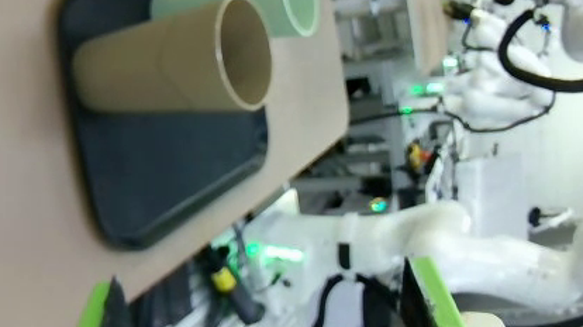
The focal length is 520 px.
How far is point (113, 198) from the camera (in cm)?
46.0
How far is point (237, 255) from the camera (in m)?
0.905
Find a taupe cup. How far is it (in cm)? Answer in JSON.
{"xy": [202, 58], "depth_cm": 35.0}
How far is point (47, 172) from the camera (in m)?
0.402
